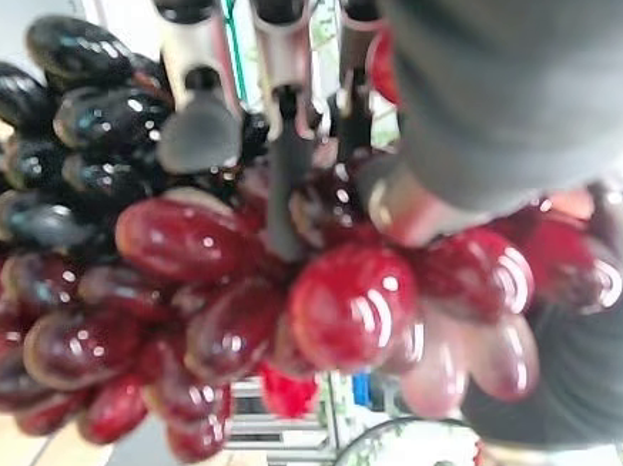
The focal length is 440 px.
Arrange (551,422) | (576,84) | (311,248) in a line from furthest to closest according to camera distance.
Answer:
(551,422)
(311,248)
(576,84)

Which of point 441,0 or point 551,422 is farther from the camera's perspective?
point 551,422

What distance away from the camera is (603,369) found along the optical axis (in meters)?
0.16

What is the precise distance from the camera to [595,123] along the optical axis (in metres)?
0.07

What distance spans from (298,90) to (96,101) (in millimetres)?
62

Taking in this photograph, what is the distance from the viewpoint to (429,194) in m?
0.10

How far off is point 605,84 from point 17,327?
0.17 m

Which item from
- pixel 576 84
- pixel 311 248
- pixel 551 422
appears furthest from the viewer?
pixel 551 422

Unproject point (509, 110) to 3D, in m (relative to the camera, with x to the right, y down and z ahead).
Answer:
(0.030, -0.019, 0.066)

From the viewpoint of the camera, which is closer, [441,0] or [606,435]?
[441,0]

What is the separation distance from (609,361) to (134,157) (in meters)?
0.18

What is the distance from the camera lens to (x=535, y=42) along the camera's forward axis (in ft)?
0.19

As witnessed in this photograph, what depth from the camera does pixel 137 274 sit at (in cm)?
14.0

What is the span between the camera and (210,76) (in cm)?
13.4

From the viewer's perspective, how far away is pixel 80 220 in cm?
14.7

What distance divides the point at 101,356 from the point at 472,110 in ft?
0.40

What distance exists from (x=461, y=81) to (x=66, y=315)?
0.413 feet

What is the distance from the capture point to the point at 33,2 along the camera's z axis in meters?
0.53

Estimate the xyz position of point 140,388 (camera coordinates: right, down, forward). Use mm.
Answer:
(-54, 49, 145)

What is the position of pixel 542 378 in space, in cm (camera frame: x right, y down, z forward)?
(9.3, 5.9, 17.2)

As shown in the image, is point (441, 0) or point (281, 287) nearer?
point (441, 0)

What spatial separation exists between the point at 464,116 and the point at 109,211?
11.8 cm

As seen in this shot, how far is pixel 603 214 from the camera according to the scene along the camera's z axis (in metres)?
0.14
